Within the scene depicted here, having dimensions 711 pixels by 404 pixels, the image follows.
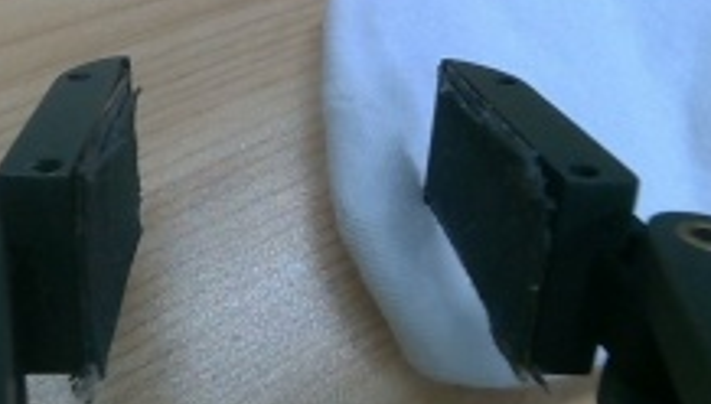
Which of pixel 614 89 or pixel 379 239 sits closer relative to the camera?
pixel 379 239

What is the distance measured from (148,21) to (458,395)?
89 mm

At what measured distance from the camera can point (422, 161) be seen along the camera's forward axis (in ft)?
0.380

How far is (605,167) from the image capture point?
3.19 inches

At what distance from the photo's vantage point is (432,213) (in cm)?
11.1

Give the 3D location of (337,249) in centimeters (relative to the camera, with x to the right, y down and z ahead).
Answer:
(-0.3, 0.8, 12.3)

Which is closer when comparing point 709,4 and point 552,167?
point 552,167

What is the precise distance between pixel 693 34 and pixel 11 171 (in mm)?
127

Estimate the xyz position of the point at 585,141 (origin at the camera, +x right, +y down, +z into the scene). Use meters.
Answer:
(0.026, -0.007, 0.086)

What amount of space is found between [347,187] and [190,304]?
3.2 cm

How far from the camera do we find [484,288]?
96 millimetres

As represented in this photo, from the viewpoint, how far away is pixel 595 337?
86 millimetres

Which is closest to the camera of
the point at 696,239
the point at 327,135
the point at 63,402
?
the point at 696,239

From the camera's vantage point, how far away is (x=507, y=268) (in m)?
0.090

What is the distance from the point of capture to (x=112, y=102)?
8.9 cm

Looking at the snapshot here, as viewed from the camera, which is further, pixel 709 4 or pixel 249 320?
pixel 709 4

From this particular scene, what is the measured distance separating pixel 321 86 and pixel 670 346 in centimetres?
8.1

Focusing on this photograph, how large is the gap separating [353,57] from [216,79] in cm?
2.7

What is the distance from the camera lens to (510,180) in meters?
0.087

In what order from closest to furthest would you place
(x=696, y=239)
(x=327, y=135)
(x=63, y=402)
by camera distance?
(x=696, y=239), (x=63, y=402), (x=327, y=135)

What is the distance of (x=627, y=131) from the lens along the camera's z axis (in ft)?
0.443

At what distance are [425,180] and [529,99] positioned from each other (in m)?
0.022

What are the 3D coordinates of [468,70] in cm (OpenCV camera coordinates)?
(1.6, -1.9, 10.3)
